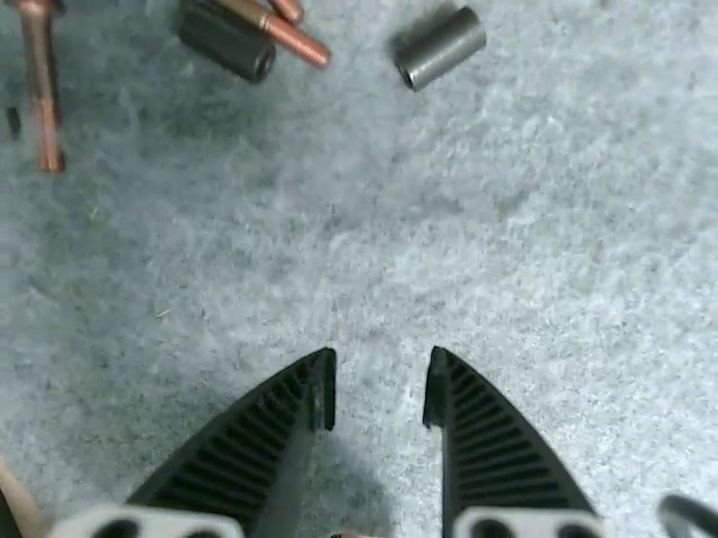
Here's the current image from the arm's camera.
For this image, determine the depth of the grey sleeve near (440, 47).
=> 7.7 inches.
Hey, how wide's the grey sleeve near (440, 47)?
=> 0.7 inches.
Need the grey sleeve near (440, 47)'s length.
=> 1.4 inches.
